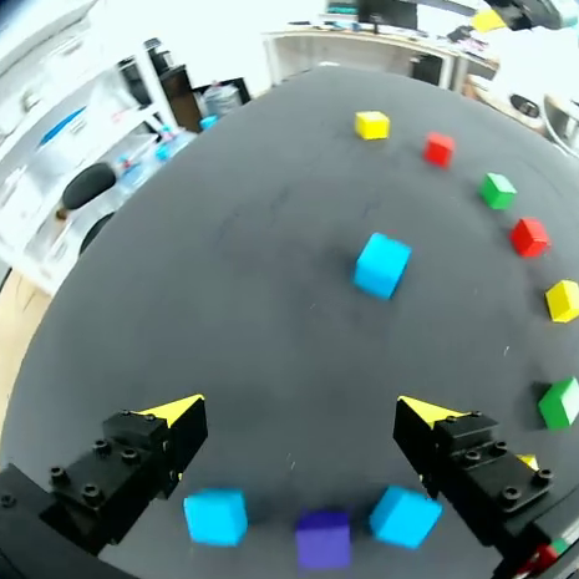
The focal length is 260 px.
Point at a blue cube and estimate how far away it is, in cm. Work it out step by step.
Position in the image: (382, 260)
Opposite edges: (360, 256), (401, 274)
Span in pixels = √((401 − 360)² + (274 − 256)²) = 45 px
Physical span ≈ 3.1 cm
Distance = focal length × physical span / span in pixels = 260 × 3.1 / 45 = 17.9 cm
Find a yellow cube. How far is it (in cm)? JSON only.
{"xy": [371, 125], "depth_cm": 26.7}
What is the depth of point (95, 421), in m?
0.163
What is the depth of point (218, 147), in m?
0.307
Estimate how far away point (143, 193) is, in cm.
28.2
